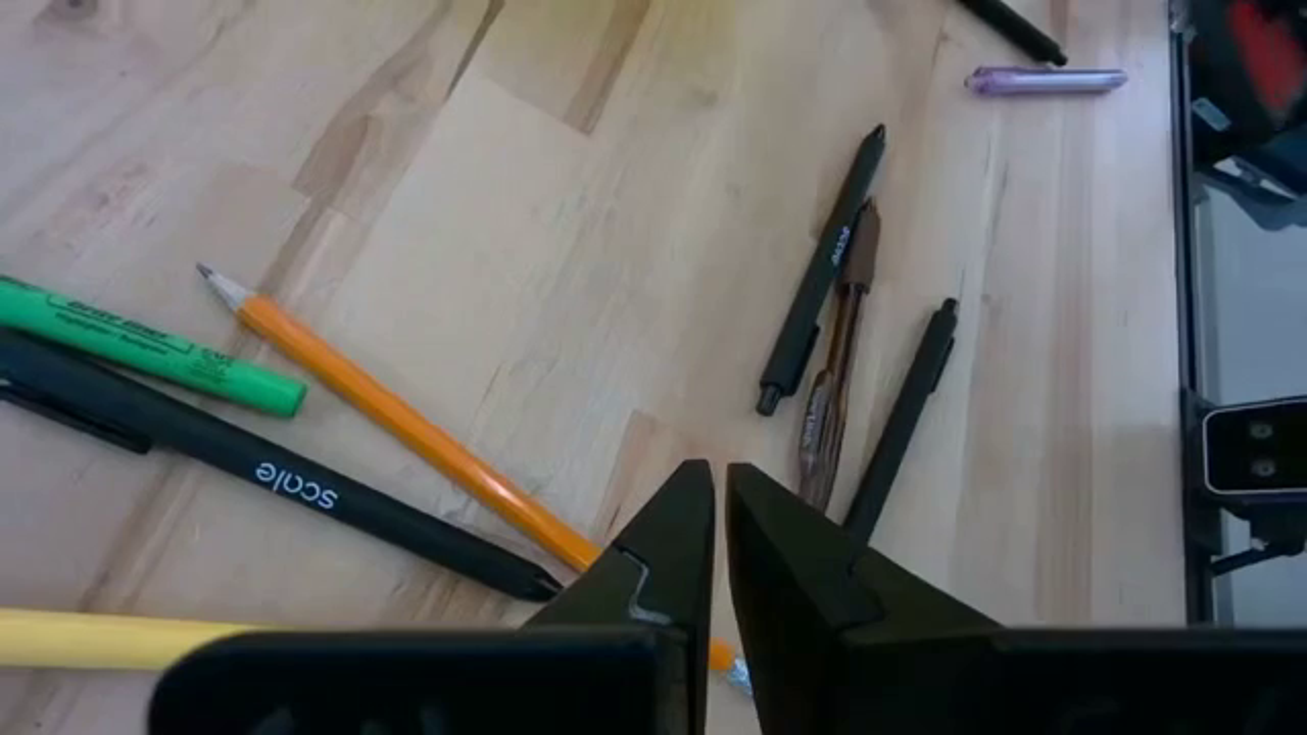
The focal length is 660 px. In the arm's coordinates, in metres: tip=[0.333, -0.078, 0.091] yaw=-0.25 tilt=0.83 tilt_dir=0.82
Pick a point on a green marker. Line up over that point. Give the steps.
Green marker: at (37, 313)
Going straight down, the gripper lands at: (558, 539)
Error right in the picture ≈ -0.118 m
Error up in the picture ≈ 0.039 m
Picture right, in the arm's axes = (cos(yaw), sin(yaw)) = (cos(-0.25), sin(-0.25)) = (0.969, -0.247)
Picture up, in the arm's axes = (-sin(yaw), cos(yaw)) = (0.247, 0.969)
Move = error right · picture right + error up · picture up = -0.118 · (0.969, -0.247) + 0.039 · (0.247, 0.969) = (-0.105, 0.067) m
New position = tip + move = (0.333, -0.078) + (-0.105, 0.067) = (0.228, -0.011) m
Length of the move = √((-0.105)² + 0.067²) = 0.125 m
Lined up to begin with (within 0.02 m)? 0.125 ≥ 0.02, so no
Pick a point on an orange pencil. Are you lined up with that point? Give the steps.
Orange pencil: at (260, 315)
Going straight down, the gripper lands at: (558, 539)
Error right in the picture ≈ -0.079 m
Error up in the picture ≈ 0.048 m
Picture right, in the arm's axes = (cos(yaw), sin(yaw)) = (cos(-0.25), sin(-0.25)) = (0.969, -0.247)
Picture up, in the arm's axes = (-sin(yaw), cos(yaw)) = (0.247, 0.969)
Move = error right · picture right + error up · picture up = -0.079 · (0.969, -0.247) + 0.048 · (0.247, 0.969) = (-0.065, 0.066) m
New position = tip + move = (0.333, -0.078) + (-0.065, 0.066) = (0.268, -0.012) m
Length of the move = √((-0.065)² + 0.066²) = 0.093 m
Lined up (within 0.02 m)? 0.093 ≥ 0.02, so no
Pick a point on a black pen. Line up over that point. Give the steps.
Black pen: at (797, 339)
Going straight down, the gripper lands at: (558, 539)
Error right in the picture ≈ 0.078 m
Error up in the picture ≈ 0.070 m
Picture right, in the arm's axes = (cos(yaw), sin(yaw)) = (cos(-0.25), sin(-0.25)) = (0.969, -0.247)
Picture up, in the arm's axes = (-sin(yaw), cos(yaw)) = (0.247, 0.969)
Move = error right · picture right + error up · picture up = 0.078 · (0.969, -0.247) + 0.070 · (0.247, 0.969) = (0.093, 0.049) m
New position = tip + move = (0.333, -0.078) + (0.093, 0.049) = (0.426, -0.029) m
Length of the move = √(0.093² + 0.049²) = 0.105 m
Lined up to begin with (within 0.02 m)? 0.105 ≥ 0.02, so no
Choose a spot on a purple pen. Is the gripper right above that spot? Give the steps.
Purple pen: at (995, 80)
Going straight down, the gripper lands at: (558, 539)
Error right in the picture ≈ 0.205 m
Error up in the picture ≈ 0.230 m
Picture right, in the arm's axes = (cos(yaw), sin(yaw)) = (cos(-0.25), sin(-0.25)) = (0.969, -0.247)
Picture up, in the arm's axes = (-sin(yaw), cos(yaw)) = (0.247, 0.969)
Move = error right · picture right + error up · picture up = 0.205 · (0.969, -0.247) + 0.230 · (0.247, 0.969) = (0.255, 0.172) m
New position = tip + move = (0.333, -0.078) + (0.255, 0.172) = (0.588, 0.094) m
Length of the move = √(0.255² + 0.172²) = 0.308 m
Lined up (within 0.02 m)? 0.308 ≥ 0.02, so no
